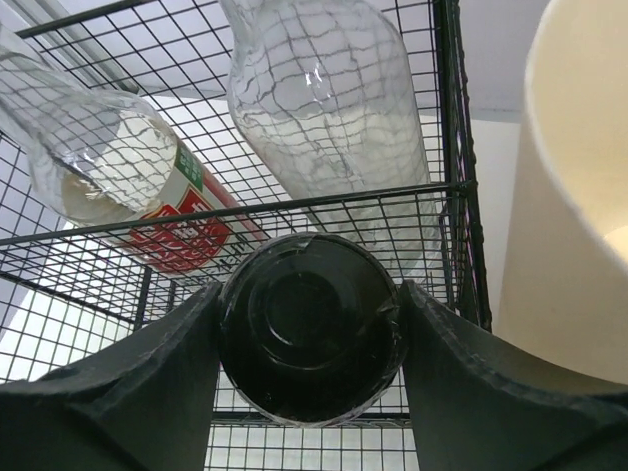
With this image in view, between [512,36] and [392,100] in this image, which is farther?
[512,36]

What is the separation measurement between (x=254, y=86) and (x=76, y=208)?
0.104 m

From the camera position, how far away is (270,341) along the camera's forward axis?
0.356 feet

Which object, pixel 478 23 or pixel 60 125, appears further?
pixel 478 23

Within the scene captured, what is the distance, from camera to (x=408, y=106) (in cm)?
16.5

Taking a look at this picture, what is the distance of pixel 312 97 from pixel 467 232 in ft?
0.240

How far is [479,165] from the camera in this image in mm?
356

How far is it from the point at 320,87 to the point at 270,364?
0.090 meters

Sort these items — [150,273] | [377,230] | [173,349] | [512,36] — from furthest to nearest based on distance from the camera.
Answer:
[150,273], [512,36], [377,230], [173,349]

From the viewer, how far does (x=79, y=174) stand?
18.6cm

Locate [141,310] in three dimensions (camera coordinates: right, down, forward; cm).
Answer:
(-15.0, 6.5, 37.5)

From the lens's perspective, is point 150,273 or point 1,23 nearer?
point 1,23

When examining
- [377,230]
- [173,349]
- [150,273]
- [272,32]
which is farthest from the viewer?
[150,273]

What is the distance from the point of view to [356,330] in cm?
11.1

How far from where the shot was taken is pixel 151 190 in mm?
197

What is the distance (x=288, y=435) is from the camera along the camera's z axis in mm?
311

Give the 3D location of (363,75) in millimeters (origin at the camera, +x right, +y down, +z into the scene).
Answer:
(16, -53, 144)

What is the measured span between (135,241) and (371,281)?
5.43 inches

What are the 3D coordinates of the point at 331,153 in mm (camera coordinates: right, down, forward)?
(6, -30, 160)

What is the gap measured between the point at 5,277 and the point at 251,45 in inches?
8.14

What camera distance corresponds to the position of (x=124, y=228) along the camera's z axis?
0.614 ft

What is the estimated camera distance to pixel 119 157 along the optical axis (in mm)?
187

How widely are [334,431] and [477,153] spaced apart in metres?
0.248
